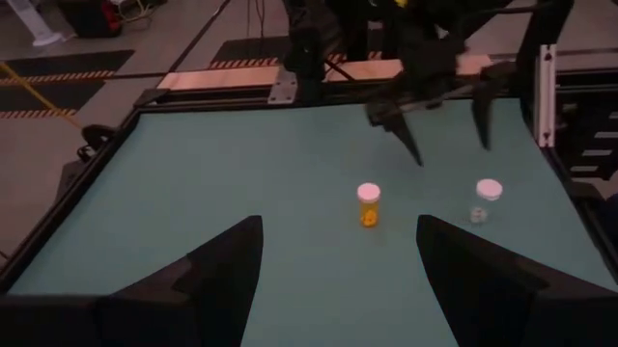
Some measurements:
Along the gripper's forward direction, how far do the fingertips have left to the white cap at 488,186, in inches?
9.2 in

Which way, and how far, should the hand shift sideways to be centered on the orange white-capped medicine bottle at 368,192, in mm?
right: 56 mm

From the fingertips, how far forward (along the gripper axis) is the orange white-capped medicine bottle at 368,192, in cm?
24.5 cm

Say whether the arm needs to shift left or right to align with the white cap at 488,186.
right

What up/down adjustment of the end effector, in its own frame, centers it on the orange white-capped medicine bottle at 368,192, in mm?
down: 88 mm

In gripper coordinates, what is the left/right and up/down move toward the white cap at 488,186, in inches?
right: 7.5 in; down: 3.0 in

